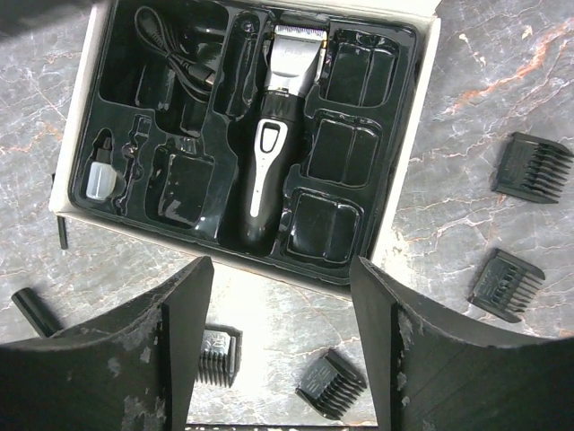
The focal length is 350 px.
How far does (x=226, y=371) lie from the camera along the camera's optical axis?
320mm

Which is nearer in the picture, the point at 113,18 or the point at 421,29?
the point at 421,29

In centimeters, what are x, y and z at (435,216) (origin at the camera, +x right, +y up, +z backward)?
(12.6, 0.0, -29.4)

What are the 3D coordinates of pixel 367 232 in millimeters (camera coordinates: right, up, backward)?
(58, -11, -250)

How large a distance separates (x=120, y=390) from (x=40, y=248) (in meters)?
0.377

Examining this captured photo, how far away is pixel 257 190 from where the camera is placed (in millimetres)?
274

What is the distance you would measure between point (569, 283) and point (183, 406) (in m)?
0.307

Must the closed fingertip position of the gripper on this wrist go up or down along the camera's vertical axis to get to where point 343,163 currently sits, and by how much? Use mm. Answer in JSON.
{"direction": "up", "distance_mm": 60}

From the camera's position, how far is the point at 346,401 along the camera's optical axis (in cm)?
30.2

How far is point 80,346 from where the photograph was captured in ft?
0.199

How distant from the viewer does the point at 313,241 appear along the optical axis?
0.863 ft

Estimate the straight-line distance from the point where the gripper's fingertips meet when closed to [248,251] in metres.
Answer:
0.127

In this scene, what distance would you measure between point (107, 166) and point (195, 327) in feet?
0.734

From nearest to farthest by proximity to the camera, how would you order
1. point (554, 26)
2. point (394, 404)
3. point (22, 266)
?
point (394, 404) → point (554, 26) → point (22, 266)

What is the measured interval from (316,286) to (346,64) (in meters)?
0.169

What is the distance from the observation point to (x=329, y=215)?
0.854 feet

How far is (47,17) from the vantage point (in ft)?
1.200

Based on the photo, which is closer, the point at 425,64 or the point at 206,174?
the point at 425,64

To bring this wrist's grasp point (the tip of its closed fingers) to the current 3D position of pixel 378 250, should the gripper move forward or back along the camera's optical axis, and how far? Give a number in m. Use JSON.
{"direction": "forward", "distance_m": 0.094}

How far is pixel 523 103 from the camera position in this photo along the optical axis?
0.281m

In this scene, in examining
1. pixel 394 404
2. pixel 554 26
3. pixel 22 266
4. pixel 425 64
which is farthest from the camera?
pixel 22 266

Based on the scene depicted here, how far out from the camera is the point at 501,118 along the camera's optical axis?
0.284 m

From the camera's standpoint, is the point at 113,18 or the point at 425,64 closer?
the point at 425,64

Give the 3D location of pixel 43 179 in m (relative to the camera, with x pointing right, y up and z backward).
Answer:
(-0.256, 0.039, -0.367)

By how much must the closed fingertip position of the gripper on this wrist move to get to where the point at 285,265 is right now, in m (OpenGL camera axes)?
(0.002, -0.016, -0.112)

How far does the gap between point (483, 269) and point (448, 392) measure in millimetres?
255

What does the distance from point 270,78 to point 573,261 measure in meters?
0.280
